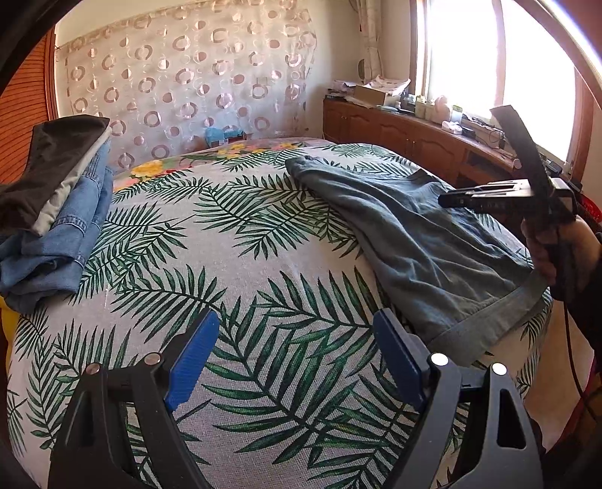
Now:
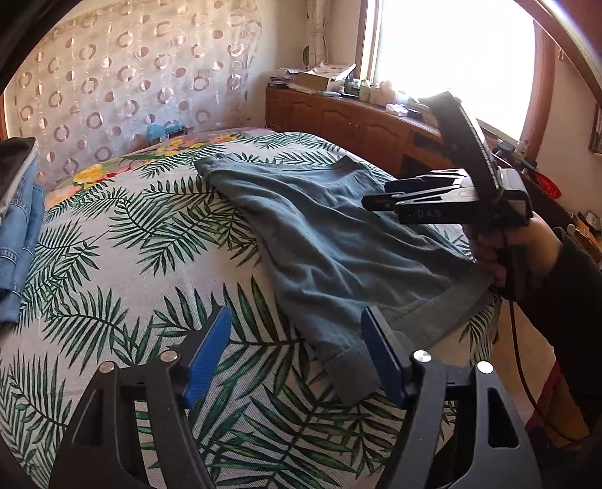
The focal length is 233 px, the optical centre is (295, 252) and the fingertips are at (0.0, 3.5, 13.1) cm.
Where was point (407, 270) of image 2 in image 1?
[480, 272]
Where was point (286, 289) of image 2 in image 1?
[393, 277]
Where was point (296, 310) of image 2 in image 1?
[402, 296]
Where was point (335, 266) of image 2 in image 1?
[430, 261]
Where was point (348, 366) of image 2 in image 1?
[450, 343]
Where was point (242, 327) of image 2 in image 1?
[350, 310]
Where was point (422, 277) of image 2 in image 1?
[492, 279]
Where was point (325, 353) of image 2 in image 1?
[430, 332]
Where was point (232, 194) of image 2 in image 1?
[327, 193]
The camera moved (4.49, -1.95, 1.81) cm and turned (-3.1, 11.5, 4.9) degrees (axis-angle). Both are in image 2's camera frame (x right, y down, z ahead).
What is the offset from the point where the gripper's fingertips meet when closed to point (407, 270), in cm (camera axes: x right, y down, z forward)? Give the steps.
Same point in image 1: (480, 272)
Lens distortion: large, but it has little effect on this depth
Corrected for the turn = (480, 272) rotated by (3.1, -11.5, -4.9) degrees = (414, 246)
Shift in y = 246 - 270 = -24 px
Pixels from centre = 246 - 252 = -6 px
Depth = (focal length * move down - pixels from centre * move ahead) / shift = (233 * (-1.95) - (-6) * 1.81) / (-24) = (-454.35 - (-10.86)) / (-24) = -443.49 / (-24) = 18.5 cm
Right of the camera ~ 9.7 cm
Down from the camera ~ 1.6 cm
Offset = (right, down, depth) - fingertips = (9.7, 1.6, 18.5) - (0.0, 3.5, 13.1) = (9.7, -1.9, 5.4) cm
Would the fingertips close on that exact spot? no
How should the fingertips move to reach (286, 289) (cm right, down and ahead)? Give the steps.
Same point in image 1: (393, 277)
Lens distortion: too large to triangulate
Depth by eye ~ 15.4 cm
Right of the camera = (x - centre x) * depth / focal length = (286 - 295) * 15.4 / 233 = -0.6 cm
Down from the camera = (y - centre y) * depth / focal length = (289 - 252) * 15.4 / 233 = 2.4 cm
Offset = (right, down, depth) - fingertips = (-0.6, 2.4, 15.4) - (0.0, 3.5, 13.1) = (-0.6, -1.1, 2.3) cm
Would the fingertips close on that exact spot? no
